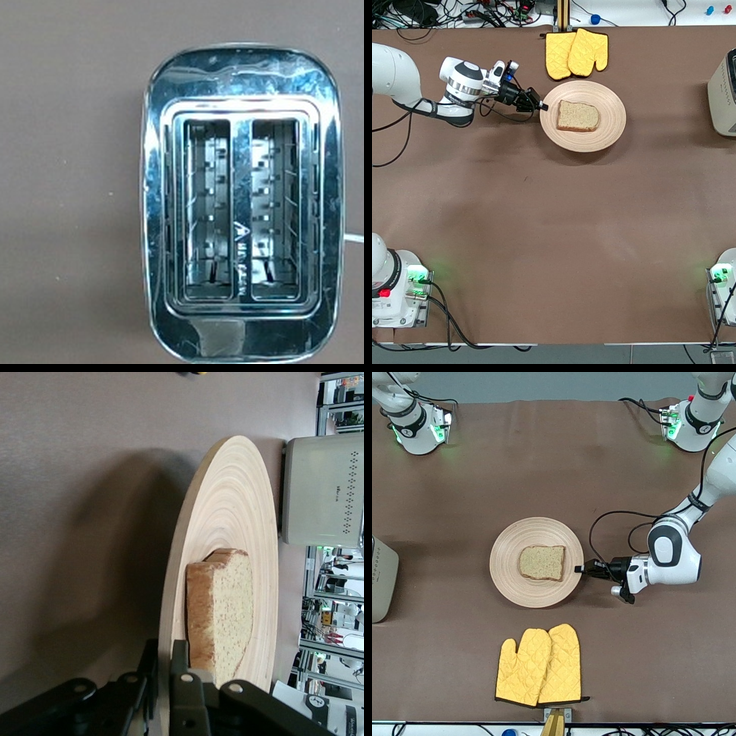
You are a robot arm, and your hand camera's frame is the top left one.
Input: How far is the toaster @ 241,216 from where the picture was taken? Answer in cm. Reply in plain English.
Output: Its depth is about 43.6 centimetres.
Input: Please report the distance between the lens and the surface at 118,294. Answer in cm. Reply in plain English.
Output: It's 62.9 centimetres away.
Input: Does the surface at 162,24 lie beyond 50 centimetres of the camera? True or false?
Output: true
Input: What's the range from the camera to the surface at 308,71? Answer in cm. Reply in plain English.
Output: Approximately 41.9 centimetres.
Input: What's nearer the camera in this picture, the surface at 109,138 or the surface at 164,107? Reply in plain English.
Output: That's the surface at 164,107.
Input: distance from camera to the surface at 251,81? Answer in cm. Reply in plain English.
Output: It's 42.1 centimetres away.
